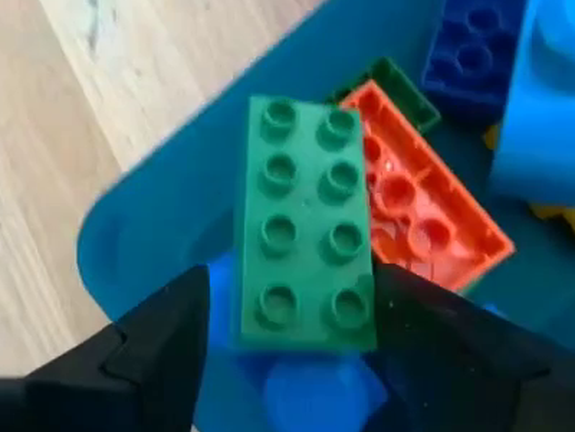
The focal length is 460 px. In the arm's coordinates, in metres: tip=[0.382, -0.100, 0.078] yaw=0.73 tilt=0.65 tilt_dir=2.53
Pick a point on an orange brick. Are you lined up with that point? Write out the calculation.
Orange brick: at (426, 208)
Where the gripper would land if lowered straight down: (291, 281)
Gap right in the image ≈ 0.038 m
Gap up in the image ≈ 0.024 m
Image right, in the arm's axes = (cos(yaw), sin(yaw)) = (cos(0.73), sin(0.73)) = (0.745, 0.667)
Image up, in the arm's axes = (-sin(yaw), cos(yaw)) = (-0.667, 0.745)
Move = gap right · image right + gap up · image up = 0.038 · (0.745, 0.667) + 0.024 · (-0.667, 0.745) = (0.012, 0.043) m
Goal = tip + move = (0.382, -0.100) + (0.012, 0.043) = (0.394, -0.057) m
Length of the move = √(0.012² + 0.043²) = 0.045 m
Lined up (within 0.02 m)? 0.045 ≥ 0.02, so no
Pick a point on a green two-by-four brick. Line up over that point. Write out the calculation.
Green two-by-four brick: at (306, 222)
Where the gripper would land if lowered straight down: (291, 281)
Gap right in the image ≈ 0.003 m
Gap up in the image ≈ 0.014 m
Image right, in the arm's axes = (cos(yaw), sin(yaw)) = (cos(0.73), sin(0.73)) = (0.745, 0.667)
Image up, in the arm's axes = (-sin(yaw), cos(yaw)) = (-0.667, 0.745)
Move = gap right · image right + gap up · image up = 0.003 · (0.745, 0.667) + 0.014 · (-0.667, 0.745) = (-0.007, 0.012) m
Goal = tip + move = (0.382, -0.100) + (-0.007, 0.012) = (0.375, -0.088) m
Length of the move = √((-0.007)² + 0.012²) = 0.014 m
Lined up to begin with (within 0.02 m)? 0.014 < 0.02, so yes
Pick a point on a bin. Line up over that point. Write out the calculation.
Bin: at (143, 231)
Where the gripper would land if lowered straight down: (291, 281)
Gap right in the image ≈ -0.048 m
Gap up in the image ≈ 0.019 m
Image right, in the arm's axes = (cos(yaw), sin(yaw)) = (cos(0.73), sin(0.73)) = (0.745, 0.667)
Image up, in the arm's axes = (-sin(yaw), cos(yaw)) = (-0.667, 0.745)
Move = gap right · image right + gap up · image up = -0.048 · (0.745, 0.667) + 0.019 · (-0.667, 0.745) = (-0.048, -0.018) m
Goal = tip + move = (0.382, -0.100) + (-0.048, -0.018) = (0.334, -0.118) m
Length of the move = √((-0.048)² + (-0.018)²) = 0.051 m
Lined up to begin with (within 0.02 m)? 0.051 ≥ 0.02, so no
